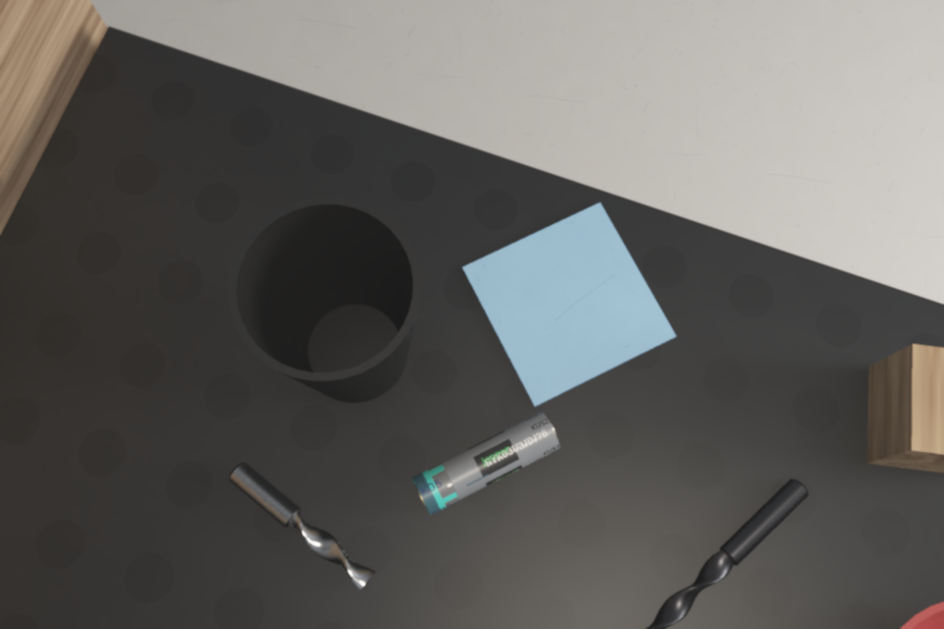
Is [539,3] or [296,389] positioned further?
[539,3]

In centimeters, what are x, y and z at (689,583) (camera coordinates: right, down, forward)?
(9.6, 11.8, 42.6)

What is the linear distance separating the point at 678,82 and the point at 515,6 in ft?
0.904

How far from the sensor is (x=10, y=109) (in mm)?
468

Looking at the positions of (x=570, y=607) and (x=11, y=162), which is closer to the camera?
(x=570, y=607)

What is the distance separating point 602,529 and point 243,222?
0.223 m

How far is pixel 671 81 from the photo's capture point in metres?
1.457

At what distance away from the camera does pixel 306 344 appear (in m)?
0.445

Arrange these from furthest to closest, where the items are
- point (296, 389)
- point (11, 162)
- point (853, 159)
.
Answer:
point (853, 159), point (11, 162), point (296, 389)

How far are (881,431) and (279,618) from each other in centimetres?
27.7

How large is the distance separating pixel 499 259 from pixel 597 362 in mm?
67

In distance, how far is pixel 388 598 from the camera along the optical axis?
0.424m

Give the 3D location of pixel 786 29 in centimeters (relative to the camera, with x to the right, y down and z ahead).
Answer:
(48.1, -43.5, 148.1)

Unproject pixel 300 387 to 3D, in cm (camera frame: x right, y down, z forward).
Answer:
(-7.9, 3.4, 44.8)

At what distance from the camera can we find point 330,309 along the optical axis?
45.1 cm

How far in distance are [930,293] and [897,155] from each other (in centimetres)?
21.3

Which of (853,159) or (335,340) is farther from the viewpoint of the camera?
(853,159)

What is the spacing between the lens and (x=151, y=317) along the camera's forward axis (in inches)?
17.95

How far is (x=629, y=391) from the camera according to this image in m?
0.449

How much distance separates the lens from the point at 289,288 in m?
0.405

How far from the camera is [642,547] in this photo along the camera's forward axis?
430 millimetres

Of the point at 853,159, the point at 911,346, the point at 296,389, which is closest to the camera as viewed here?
the point at 911,346

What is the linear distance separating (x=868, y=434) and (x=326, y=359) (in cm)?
25.1
